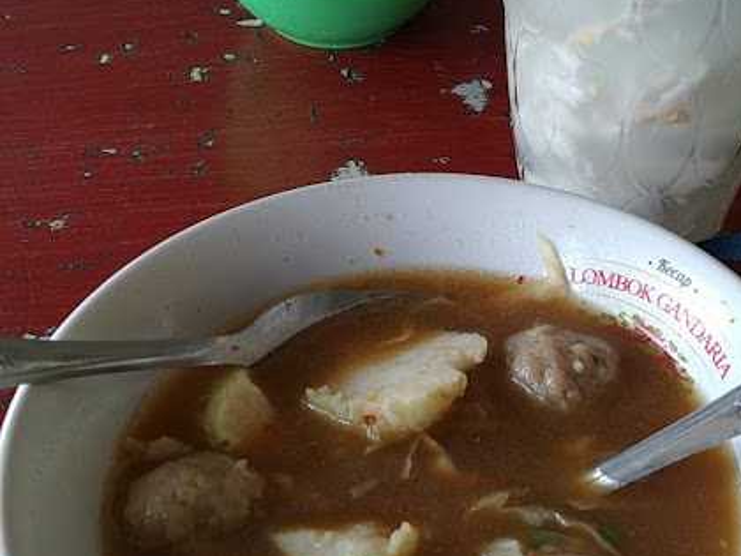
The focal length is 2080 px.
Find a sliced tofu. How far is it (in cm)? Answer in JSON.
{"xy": [401, 387], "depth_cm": 51.2}
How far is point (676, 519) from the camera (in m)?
0.48
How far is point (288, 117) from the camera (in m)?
0.65
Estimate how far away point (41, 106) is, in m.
0.65
